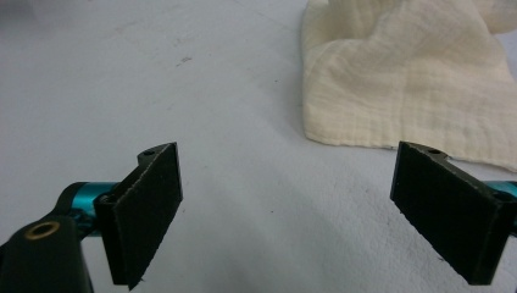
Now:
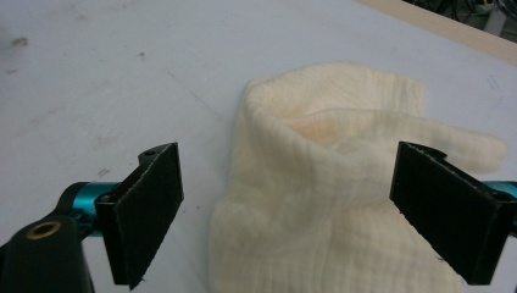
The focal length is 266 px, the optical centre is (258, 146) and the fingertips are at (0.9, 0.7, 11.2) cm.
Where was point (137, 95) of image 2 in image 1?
[206, 14]
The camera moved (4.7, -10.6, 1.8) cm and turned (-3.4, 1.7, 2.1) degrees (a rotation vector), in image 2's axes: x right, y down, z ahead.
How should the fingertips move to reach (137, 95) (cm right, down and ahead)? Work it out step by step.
Same point in image 1: (206, 14)
Lens distortion: small
Corrected for the turn = (206, 14) rotated by (3.4, -1.7, -2.1) degrees = (191, -5)
Parallax in y = -5 − 95 = -100 px
Pixels from centre = -5 − 146 = -151 px
Depth = (focal length × move down − pixels from centre × move ahead) ÷ parallax = (266 × (-10.6) − (-151) × 1.8) ÷ (-100) = (-2819.6 − (-271.8)) ÷ (-100) = -2547.8 ÷ (-100) = 25.5 cm
Right of the camera = (x − centre x) × depth ÷ focal length = (137 − 258) × 25.5 ÷ 266 = -11.6 cm
Down from the camera = (y − centre y) × depth ÷ focal length = (95 − 146) × 25.5 ÷ 266 = -4.9 cm
From the fingertips = (right, down, depth) − fingertips = (-11.6, -4.9, 25.5) − (0.9, 0.7, 11.2) = (-12.5, -5.6, 14.3) cm
Would the fingertips close on that exact spot? no
